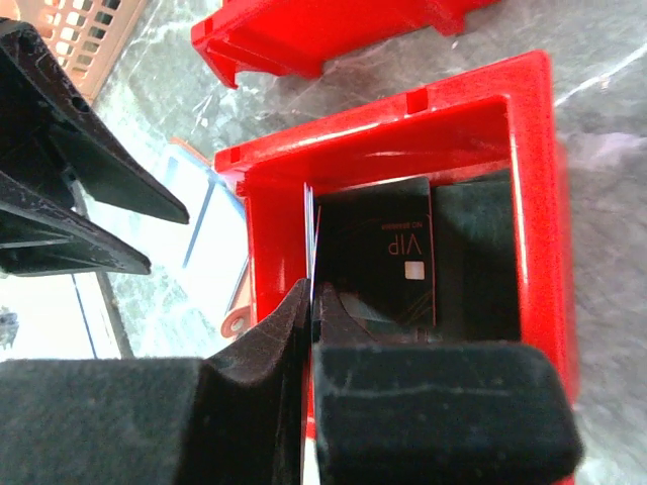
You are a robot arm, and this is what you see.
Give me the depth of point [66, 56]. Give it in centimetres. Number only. 41.8
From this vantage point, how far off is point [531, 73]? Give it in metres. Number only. 0.099
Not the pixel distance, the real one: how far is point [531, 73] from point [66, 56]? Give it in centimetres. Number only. 48.6
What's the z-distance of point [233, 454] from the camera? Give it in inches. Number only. 1.6
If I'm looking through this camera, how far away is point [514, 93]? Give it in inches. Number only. 4.0
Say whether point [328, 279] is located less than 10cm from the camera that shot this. no
